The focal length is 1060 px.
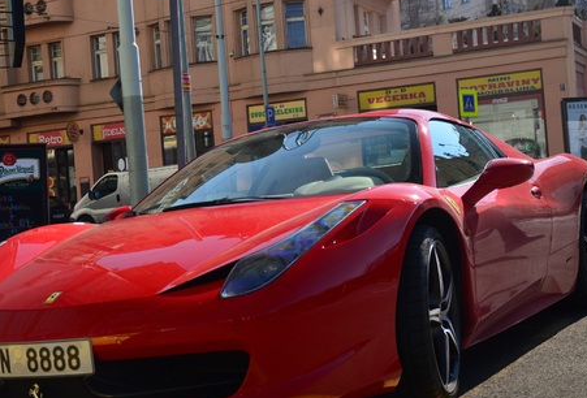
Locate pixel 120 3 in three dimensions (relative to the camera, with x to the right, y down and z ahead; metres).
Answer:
(-1.65, -1.86, 10.06)

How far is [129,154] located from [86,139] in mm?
28422

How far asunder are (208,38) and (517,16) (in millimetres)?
10065

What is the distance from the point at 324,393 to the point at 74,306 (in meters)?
0.87

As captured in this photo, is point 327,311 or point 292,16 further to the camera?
point 292,16

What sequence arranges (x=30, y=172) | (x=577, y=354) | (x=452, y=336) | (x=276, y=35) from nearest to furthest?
(x=452, y=336) < (x=577, y=354) < (x=30, y=172) < (x=276, y=35)

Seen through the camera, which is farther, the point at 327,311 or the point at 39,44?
the point at 39,44

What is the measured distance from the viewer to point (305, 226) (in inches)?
147

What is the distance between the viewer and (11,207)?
11.9m

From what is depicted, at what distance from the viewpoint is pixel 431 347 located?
383 cm

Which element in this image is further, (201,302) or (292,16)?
(292,16)

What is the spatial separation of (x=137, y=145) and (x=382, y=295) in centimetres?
585

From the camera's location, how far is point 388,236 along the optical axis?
3.78 metres

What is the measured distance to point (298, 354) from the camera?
3370 millimetres

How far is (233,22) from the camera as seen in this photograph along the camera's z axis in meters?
34.0

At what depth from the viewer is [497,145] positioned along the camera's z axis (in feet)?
19.0

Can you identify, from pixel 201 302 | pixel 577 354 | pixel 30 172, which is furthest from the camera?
pixel 30 172

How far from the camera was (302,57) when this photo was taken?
33.4 m

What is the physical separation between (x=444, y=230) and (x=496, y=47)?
27763 millimetres

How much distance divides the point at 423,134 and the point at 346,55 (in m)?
28.8

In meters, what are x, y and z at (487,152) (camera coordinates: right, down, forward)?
(1.00, -0.24, 5.44)

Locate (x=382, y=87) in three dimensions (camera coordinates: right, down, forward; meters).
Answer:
(2.74, -3.45, 32.82)

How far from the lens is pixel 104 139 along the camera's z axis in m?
36.7
